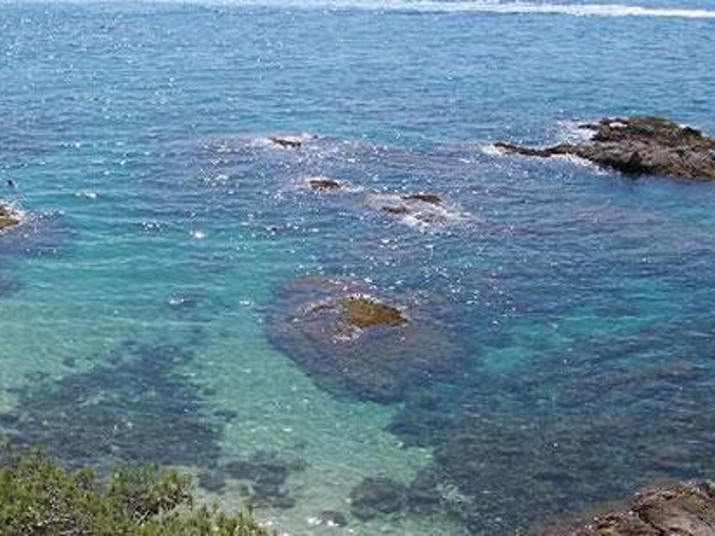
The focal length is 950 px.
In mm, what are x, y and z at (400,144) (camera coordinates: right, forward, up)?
(3503, 77991, 10089)

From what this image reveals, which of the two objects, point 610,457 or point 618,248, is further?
point 618,248

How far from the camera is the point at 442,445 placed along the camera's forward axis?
3728 centimetres

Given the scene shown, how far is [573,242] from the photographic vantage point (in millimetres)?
58064

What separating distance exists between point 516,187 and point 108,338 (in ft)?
111

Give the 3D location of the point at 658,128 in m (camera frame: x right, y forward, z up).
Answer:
(24.49, 79.51, 11.37)

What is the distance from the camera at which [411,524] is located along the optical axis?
32484 mm

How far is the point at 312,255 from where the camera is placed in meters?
54.5

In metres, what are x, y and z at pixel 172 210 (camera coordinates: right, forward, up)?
(-12.09, 61.50, 3.79)

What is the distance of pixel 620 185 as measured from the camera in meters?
69.4

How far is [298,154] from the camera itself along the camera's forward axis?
7423 centimetres

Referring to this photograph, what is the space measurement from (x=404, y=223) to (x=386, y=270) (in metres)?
7.66

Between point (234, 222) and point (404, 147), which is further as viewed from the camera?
point (404, 147)

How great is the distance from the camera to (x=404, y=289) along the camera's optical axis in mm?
50321

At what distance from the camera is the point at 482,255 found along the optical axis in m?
55.4

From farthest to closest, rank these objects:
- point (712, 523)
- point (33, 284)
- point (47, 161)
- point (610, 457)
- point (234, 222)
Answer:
point (47, 161) → point (234, 222) → point (33, 284) → point (610, 457) → point (712, 523)

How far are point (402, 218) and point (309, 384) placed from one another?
2154 cm

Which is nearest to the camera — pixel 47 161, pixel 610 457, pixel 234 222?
pixel 610 457

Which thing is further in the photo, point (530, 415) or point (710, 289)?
point (710, 289)

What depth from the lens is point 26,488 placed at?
2487 cm

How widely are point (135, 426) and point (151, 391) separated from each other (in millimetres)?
2890

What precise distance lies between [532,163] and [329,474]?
43.9 metres

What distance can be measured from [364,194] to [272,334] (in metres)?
22.0
